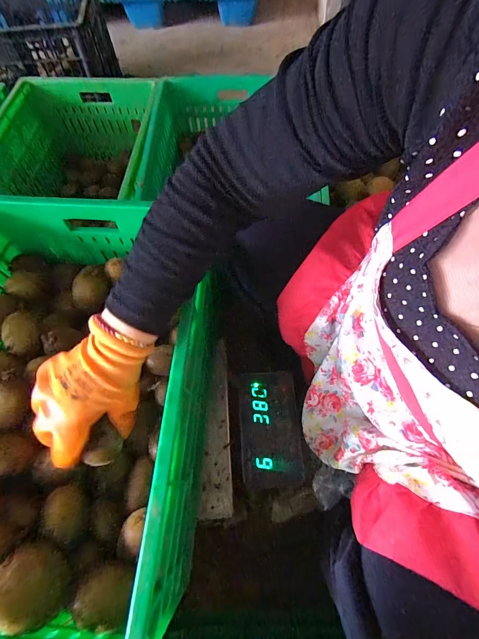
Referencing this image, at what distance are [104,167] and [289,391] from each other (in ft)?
2.74

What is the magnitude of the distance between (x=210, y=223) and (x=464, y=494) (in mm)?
315

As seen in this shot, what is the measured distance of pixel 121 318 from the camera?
1.003 ft

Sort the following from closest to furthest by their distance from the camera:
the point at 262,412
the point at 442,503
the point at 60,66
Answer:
1. the point at 442,503
2. the point at 262,412
3. the point at 60,66

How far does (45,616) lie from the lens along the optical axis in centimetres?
29.2

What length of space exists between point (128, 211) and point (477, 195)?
0.39 m

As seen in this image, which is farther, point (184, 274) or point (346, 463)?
point (346, 463)

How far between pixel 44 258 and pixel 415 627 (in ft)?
2.07

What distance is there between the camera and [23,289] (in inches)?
19.31

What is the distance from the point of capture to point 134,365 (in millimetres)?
321

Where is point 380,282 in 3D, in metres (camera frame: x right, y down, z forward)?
(0.116, -0.031, 0.260)

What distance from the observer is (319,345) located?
0.47 metres

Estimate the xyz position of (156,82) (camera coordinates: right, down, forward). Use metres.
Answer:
(-0.200, -0.570, 0.758)

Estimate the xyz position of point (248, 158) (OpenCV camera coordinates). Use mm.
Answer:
(7, -129, 253)

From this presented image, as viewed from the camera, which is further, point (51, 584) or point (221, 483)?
point (221, 483)

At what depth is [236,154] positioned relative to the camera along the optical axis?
25.4cm

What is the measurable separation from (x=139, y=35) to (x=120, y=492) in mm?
1771

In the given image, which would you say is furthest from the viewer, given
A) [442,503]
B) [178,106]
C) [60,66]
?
[60,66]

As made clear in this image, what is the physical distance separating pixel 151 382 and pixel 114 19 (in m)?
1.60

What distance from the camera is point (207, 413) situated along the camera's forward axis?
1.797ft

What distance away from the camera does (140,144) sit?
0.65 m

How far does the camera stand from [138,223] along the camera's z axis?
0.45m
